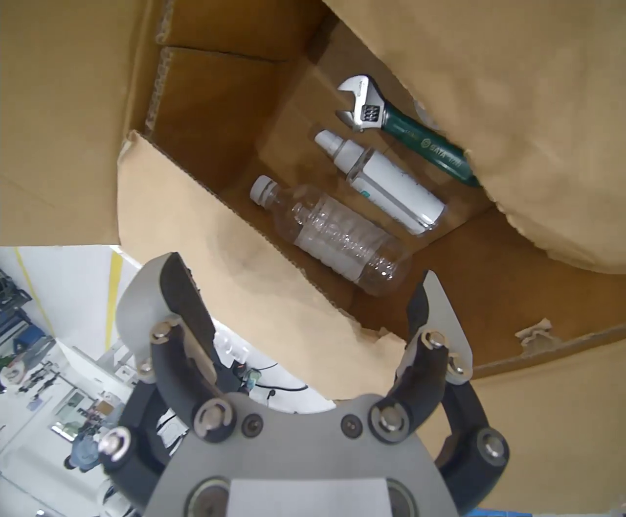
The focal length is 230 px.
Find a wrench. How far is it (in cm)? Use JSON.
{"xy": [372, 110], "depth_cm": 20.6}
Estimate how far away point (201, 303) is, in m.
0.115
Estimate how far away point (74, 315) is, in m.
2.966
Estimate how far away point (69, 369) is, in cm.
457.7
